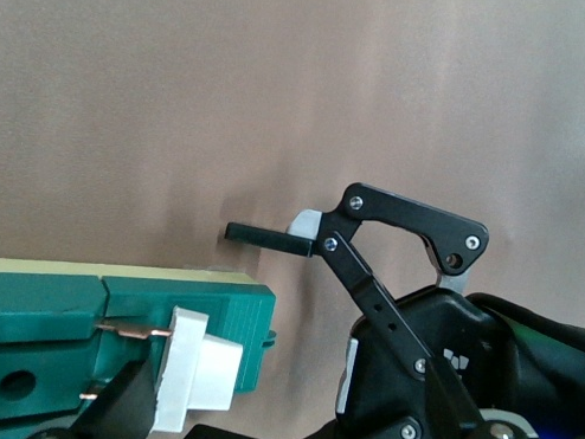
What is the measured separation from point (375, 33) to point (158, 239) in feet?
0.487

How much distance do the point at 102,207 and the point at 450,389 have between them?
137 mm

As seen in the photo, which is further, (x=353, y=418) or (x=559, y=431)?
(x=353, y=418)

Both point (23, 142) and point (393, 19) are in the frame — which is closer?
point (23, 142)

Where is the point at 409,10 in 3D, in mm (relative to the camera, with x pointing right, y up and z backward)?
(63, 114, -240)

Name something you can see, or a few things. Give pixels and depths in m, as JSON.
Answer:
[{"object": "dark green load switch", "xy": [59, 328], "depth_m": 0.136}]

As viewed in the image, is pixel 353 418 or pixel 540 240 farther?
pixel 540 240

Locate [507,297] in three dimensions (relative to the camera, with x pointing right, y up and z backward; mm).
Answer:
(167, -61, -349)

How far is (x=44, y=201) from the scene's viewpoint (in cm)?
16.7

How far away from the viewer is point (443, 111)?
0.270 m

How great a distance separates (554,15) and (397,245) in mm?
213

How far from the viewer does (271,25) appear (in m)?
0.199

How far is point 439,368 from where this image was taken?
138 mm

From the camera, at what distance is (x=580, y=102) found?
1.169 feet

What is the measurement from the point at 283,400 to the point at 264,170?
123 mm

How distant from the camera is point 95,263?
18.1cm

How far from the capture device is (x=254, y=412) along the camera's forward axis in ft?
0.778

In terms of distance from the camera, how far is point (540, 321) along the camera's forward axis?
0.160 meters
